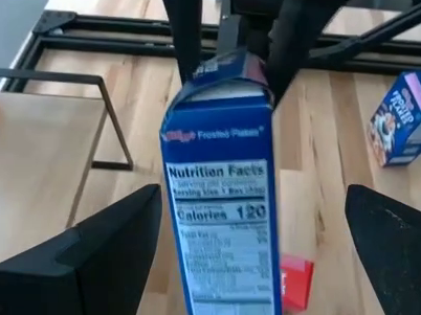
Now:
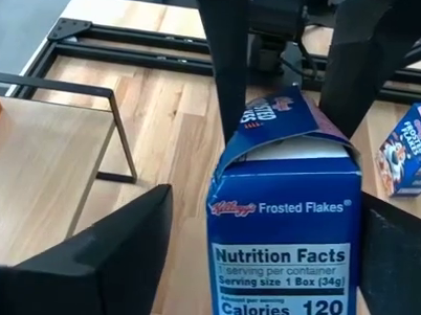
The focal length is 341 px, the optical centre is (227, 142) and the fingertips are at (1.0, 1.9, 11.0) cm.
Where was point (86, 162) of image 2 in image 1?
[81, 152]
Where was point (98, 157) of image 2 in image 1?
[92, 147]
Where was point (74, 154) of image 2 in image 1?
[69, 144]
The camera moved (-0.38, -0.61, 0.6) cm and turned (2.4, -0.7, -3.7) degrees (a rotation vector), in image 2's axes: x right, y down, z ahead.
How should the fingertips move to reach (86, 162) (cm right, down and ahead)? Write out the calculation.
Match in image 1: (81, 152)
Lens distortion: small
With the camera's turn undone = (81, 152) rotated by (-2.4, 0.7, 3.7) degrees = (85, 157)
Parallax in y = 157 - 162 = -5 px, too small to triangulate
Depth by eye ≈ 31.2 cm
Right of the camera = (x - centre x) · depth / focal length = (86 - 227) · 31.2 / 341 = -12.9 cm
Down from the camera = (y - centre y) · depth / focal length = (162 - 142) · 31.2 / 341 = 1.8 cm
From the fingertips = (right, down, depth) - fingertips = (-12.9, 1.8, 31.2) - (1.0, 1.9, 11.0) = (-13.9, -0.1, 20.2) cm
Between the fingers? no
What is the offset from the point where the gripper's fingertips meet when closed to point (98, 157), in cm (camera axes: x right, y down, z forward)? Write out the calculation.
Match in image 1: (92, 147)
Lens distortion: small
With the camera's turn undone = (92, 147) rotated by (-2.4, 0.7, 3.7) degrees = (96, 153)
Parallax in y = 153 - 157 = -4 px, too small to triangulate
Depth by eye ≈ 31.9 cm
Right of the camera = (x - centre x) · depth / focal length = (98 - 227) · 31.9 / 341 = -12.1 cm
Down from the camera = (y - centre y) · depth / focal length = (157 - 142) · 31.9 / 341 = 1.4 cm
From the fingertips = (right, down, depth) - fingertips = (-12.1, 1.4, 31.9) - (1.0, 1.9, 11.0) = (-13.1, -0.5, 20.9) cm
Between the fingers? no
